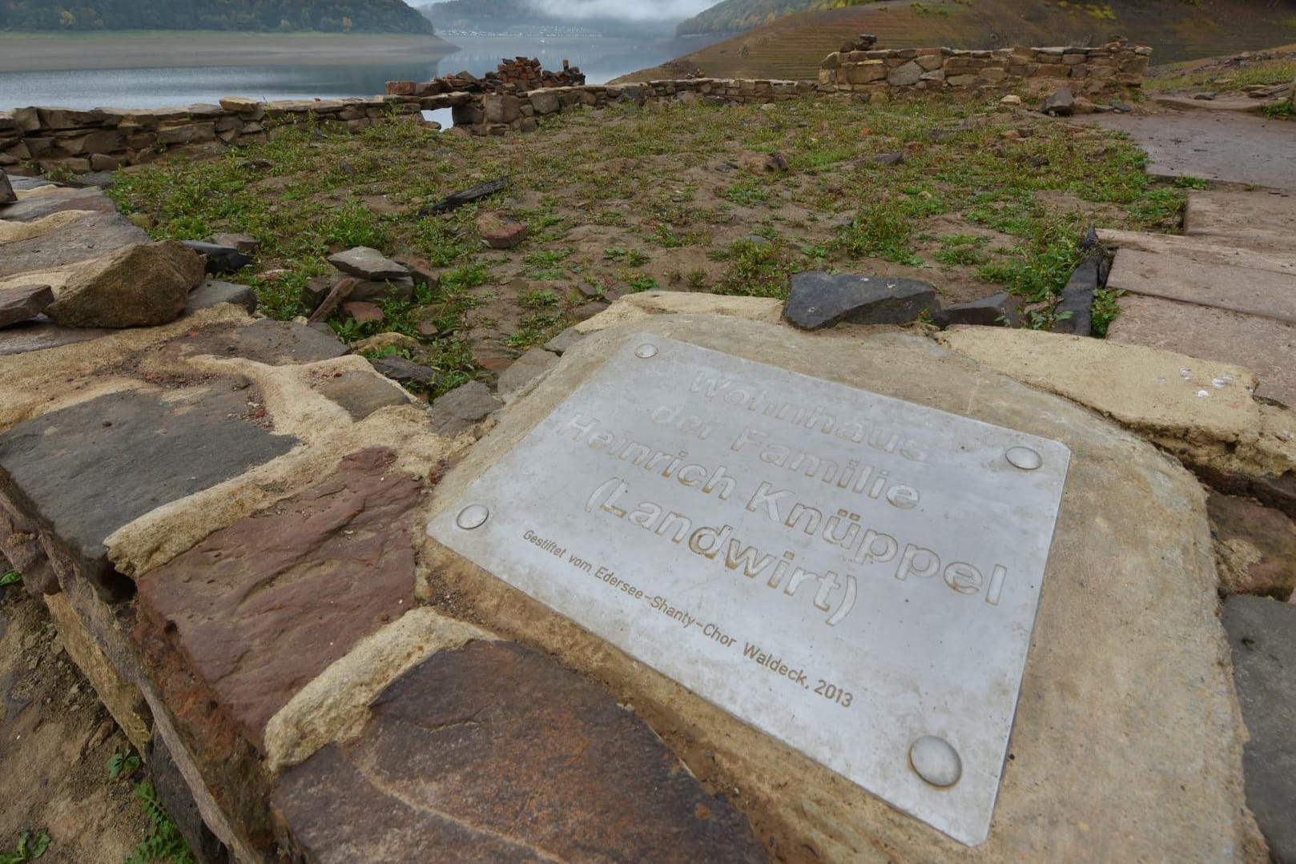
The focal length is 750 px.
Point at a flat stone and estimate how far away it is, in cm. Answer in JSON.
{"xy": [1121, 379], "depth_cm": 80.4}
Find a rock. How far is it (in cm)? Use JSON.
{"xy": [287, 588], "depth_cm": 63.8}
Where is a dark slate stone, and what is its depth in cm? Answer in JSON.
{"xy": [263, 343], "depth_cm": 101.3}
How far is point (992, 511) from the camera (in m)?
0.624
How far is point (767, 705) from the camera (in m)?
0.535
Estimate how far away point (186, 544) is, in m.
0.670
